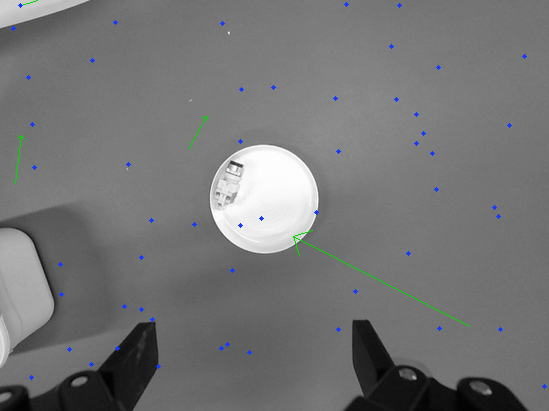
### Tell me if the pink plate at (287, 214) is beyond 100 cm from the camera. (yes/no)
no

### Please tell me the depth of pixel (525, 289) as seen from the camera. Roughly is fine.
56 cm

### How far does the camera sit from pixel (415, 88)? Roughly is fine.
54 cm

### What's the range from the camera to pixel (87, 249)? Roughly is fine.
62 cm

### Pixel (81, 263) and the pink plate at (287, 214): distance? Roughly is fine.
40 cm

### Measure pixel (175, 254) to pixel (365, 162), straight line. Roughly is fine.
37 cm

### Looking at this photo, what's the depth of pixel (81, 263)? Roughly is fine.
62 cm

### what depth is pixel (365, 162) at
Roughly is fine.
56 cm

